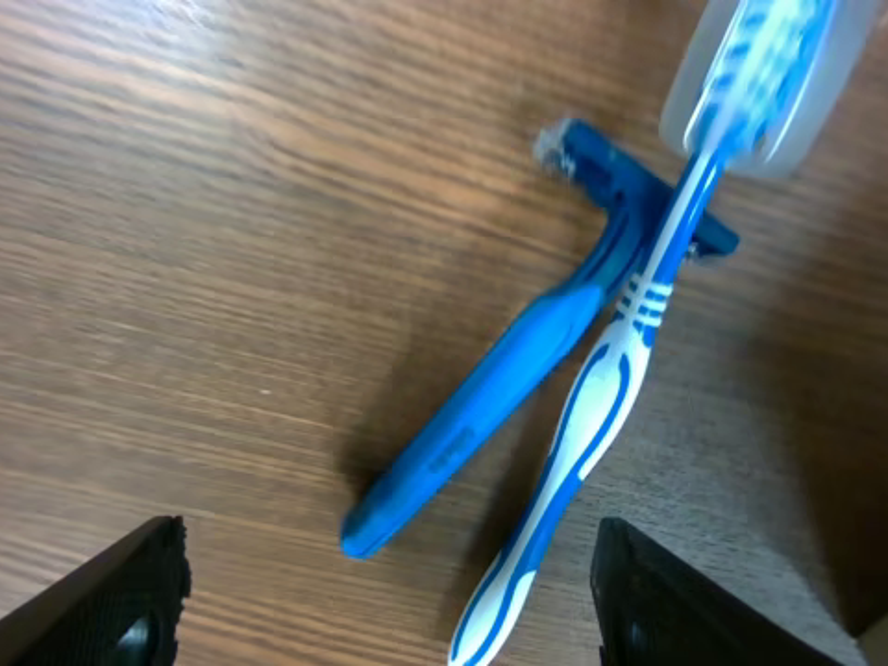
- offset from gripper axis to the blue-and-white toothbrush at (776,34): 6cm to the right; 7cm up
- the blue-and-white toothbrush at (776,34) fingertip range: 10cm
